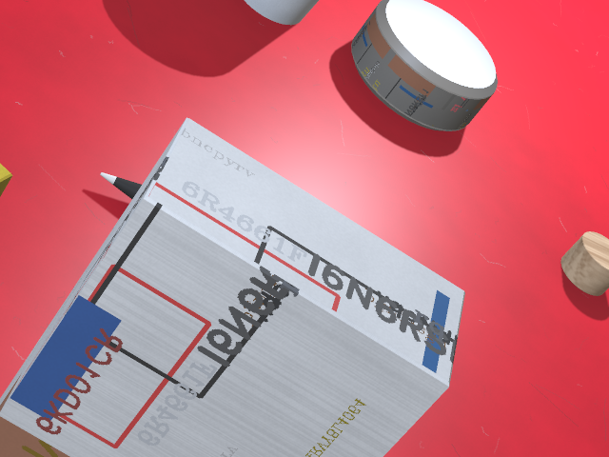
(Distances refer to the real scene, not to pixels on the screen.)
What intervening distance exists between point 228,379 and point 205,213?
0.155 feet

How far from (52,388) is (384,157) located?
0.42 meters

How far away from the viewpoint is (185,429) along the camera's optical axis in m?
0.39

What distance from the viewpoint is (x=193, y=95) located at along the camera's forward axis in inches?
28.86

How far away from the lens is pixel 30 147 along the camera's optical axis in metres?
0.64

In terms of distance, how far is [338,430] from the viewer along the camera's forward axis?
0.38m

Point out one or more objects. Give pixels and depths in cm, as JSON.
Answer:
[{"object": "can", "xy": [423, 64], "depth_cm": 81.2}]

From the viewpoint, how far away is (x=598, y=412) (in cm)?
73.1

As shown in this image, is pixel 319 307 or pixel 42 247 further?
pixel 42 247

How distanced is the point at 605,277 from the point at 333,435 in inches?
17.51

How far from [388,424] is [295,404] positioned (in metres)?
0.03

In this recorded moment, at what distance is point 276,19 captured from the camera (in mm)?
828

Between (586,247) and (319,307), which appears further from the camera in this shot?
(586,247)

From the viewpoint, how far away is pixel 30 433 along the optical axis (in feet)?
1.33

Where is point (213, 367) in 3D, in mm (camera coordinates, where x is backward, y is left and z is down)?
(-379, 24, 36)

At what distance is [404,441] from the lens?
0.64 metres

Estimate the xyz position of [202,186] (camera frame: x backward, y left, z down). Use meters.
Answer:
(-0.369, 0.026, -0.011)

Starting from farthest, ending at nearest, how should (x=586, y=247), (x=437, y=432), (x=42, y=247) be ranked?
(x=586, y=247), (x=437, y=432), (x=42, y=247)
